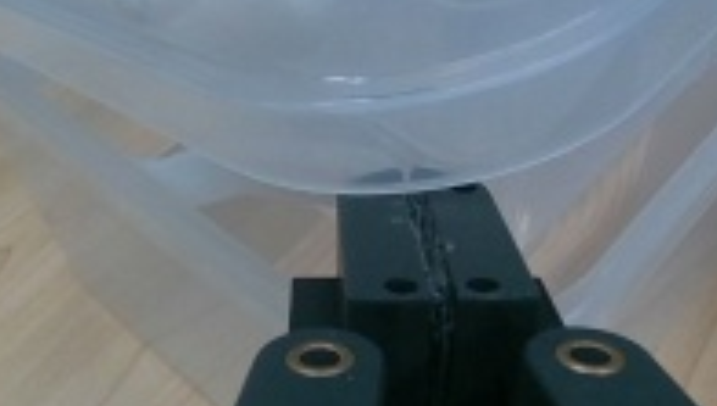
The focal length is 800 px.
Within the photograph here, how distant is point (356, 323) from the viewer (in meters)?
0.086

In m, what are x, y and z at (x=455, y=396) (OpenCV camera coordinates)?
(0.011, 0.021, 0.087)

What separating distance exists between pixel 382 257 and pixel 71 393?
0.546 ft

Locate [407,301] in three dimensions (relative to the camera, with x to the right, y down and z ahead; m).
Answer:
(0.005, 0.011, 0.086)

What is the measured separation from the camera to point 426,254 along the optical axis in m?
0.100

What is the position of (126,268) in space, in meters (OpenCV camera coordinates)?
(-0.067, 0.019, 0.227)

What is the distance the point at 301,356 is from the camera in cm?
7.9

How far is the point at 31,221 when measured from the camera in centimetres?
27.7

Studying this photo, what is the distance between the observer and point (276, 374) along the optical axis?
0.245 ft

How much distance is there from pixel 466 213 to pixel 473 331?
26 mm

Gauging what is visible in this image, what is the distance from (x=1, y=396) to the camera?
9.02 inches

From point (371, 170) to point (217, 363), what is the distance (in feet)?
0.328

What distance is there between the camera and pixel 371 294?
0.284ft

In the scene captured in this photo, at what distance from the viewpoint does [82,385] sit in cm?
23.0

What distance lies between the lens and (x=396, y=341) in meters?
0.086
